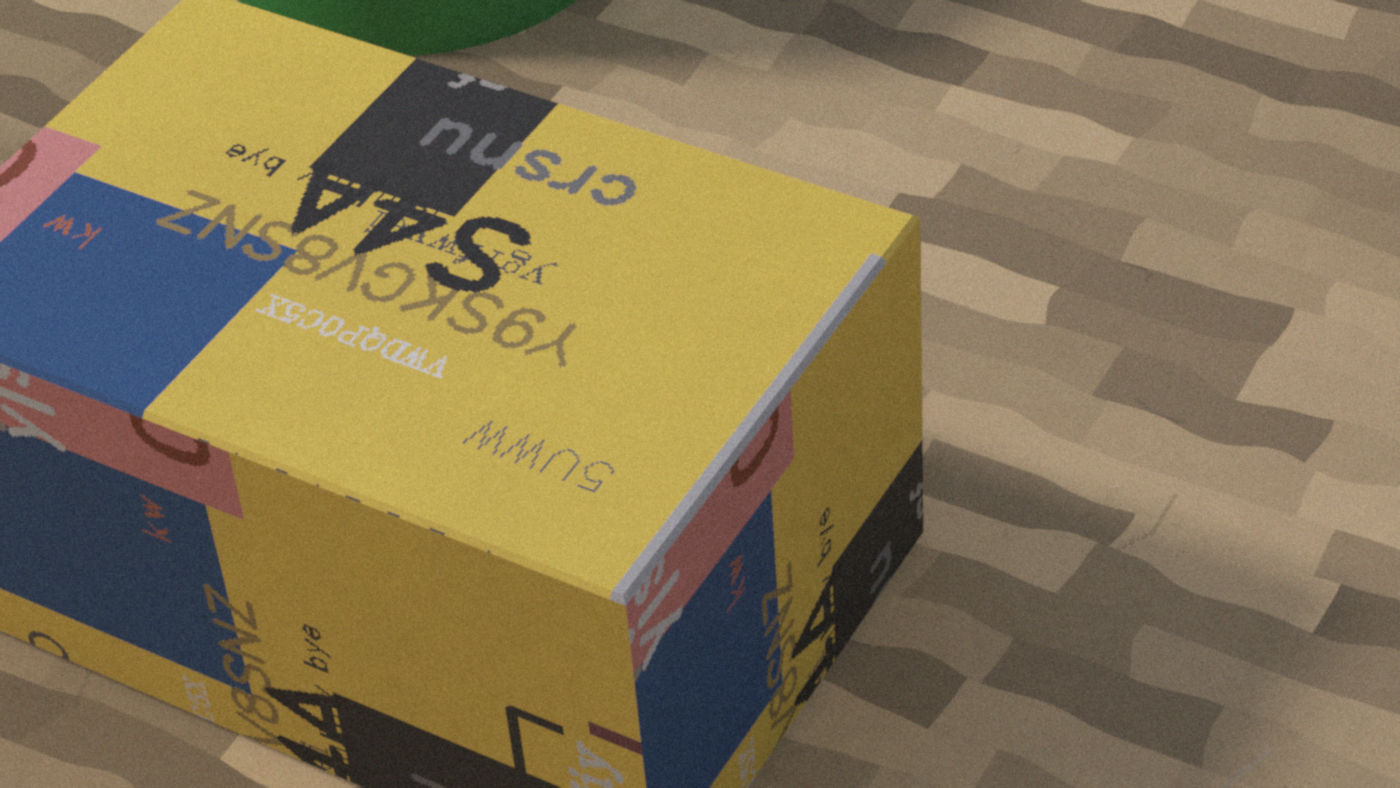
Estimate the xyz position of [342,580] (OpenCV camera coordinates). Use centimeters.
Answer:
(-4.7, 2.5, 40.0)

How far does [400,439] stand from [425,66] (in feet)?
0.26

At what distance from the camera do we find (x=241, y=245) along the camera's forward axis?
0.42 metres

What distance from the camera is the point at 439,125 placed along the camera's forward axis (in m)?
0.44

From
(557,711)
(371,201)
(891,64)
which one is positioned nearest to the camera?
(557,711)

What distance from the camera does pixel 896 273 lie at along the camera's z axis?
16.46 inches

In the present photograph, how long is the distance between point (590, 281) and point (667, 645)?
5.5 cm

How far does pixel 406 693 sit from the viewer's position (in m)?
0.41

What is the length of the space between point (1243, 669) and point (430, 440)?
0.13 metres

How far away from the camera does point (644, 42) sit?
1.827 ft

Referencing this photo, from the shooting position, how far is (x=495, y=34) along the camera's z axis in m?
0.56

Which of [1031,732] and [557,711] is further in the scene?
[1031,732]

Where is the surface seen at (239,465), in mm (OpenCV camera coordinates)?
(-60, 9, 395)

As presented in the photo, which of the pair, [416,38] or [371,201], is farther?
[416,38]

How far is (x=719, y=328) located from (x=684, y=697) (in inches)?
1.94

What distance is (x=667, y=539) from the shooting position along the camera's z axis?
0.38 m

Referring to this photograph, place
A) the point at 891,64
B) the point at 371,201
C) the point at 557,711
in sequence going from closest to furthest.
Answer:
1. the point at 557,711
2. the point at 371,201
3. the point at 891,64

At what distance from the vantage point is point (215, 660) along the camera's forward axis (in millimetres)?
432

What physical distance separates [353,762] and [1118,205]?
0.17m

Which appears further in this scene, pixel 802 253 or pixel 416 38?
pixel 416 38

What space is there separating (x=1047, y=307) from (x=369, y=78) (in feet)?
0.40

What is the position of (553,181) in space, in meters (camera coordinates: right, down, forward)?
(-0.021, -0.030, 0.429)

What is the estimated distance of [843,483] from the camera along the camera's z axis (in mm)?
425
